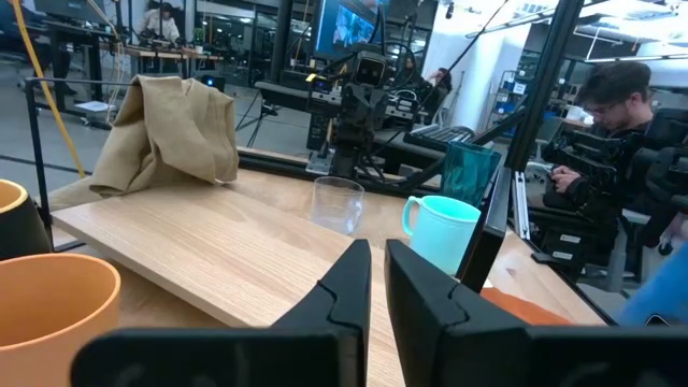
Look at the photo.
Aiming the end effector at the orange cup at column 58, row 286 requires, in the camera image, a move down.
The side of the gripper that the dark yellow-lined mug at column 25, row 241 is on is the left.
The light blue mug at column 447, row 218 is located 13.9 inches from the end effector's fingertips.
For alignment with the orange cup at column 58, row 286, the direction of travel is left.
Ignoring sideways offset, the dark yellow-lined mug at column 25, row 241 is ahead of the fingertips along the approach axis by 5.2 inches.
